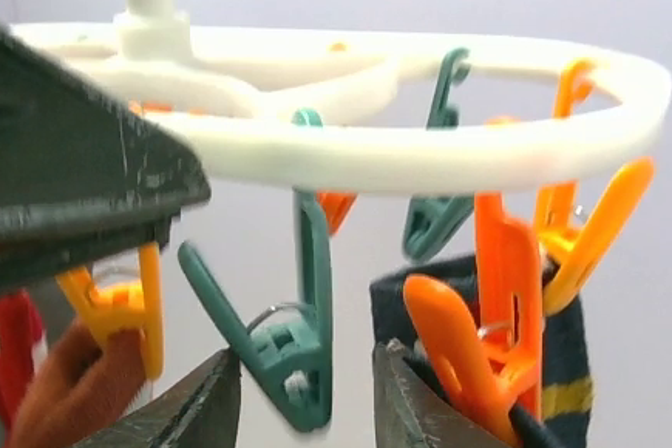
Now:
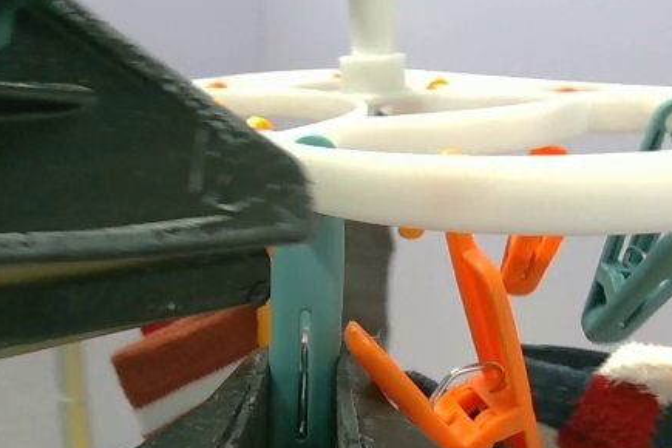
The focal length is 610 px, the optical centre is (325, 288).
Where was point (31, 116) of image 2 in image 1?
moved
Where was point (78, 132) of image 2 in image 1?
moved
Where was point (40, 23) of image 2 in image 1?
moved
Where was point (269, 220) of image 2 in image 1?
moved
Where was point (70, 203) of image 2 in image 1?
moved
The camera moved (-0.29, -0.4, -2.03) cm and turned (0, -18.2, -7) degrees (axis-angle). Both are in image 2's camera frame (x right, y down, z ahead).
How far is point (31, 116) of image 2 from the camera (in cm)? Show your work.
Same point in image 1: it moved, so can't triangulate
Depth ≈ 8.4 cm
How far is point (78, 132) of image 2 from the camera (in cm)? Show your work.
Same point in image 1: it moved, so can't triangulate
Depth ≈ 8.6 cm
